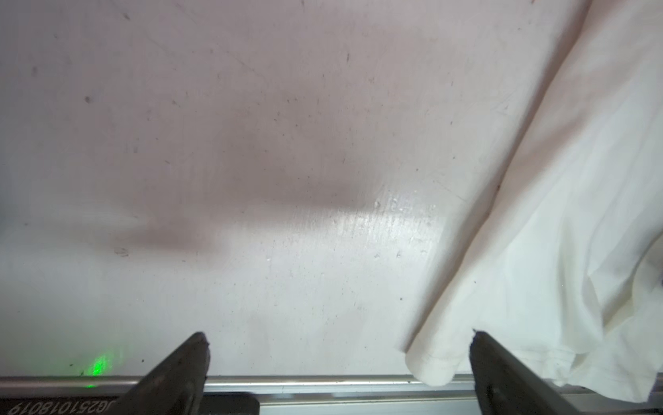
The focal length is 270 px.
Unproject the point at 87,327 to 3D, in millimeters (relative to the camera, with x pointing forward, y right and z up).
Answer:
(137, -120, -55)

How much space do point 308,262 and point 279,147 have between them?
0.192ft

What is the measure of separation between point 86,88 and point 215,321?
0.113 m

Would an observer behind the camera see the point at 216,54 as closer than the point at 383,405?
Yes

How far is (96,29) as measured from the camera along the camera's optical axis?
94mm

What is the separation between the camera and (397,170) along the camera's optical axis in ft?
0.430

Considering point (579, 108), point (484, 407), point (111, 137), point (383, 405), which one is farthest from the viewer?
point (383, 405)

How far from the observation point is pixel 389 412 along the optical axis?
0.652 ft

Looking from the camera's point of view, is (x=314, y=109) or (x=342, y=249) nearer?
(x=314, y=109)

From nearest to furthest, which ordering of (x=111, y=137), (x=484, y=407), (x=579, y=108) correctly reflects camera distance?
(x=484, y=407), (x=111, y=137), (x=579, y=108)

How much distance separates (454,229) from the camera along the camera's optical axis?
0.489 feet

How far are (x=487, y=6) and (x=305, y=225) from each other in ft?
0.397

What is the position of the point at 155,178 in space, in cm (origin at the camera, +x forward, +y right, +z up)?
(11.6, -7.5, 1.2)

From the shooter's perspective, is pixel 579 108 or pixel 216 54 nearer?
pixel 216 54

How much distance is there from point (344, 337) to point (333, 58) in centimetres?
14.4

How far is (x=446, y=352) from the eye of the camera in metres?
0.184

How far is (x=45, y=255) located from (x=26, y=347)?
5.1 centimetres

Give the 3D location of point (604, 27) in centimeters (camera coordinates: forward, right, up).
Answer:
(11.9, 12.8, 7.9)

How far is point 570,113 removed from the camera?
0.435 ft

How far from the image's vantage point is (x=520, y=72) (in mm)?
122

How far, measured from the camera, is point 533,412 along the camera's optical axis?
0.213 ft

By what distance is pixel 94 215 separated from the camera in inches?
4.64

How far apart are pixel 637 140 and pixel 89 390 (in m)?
0.327
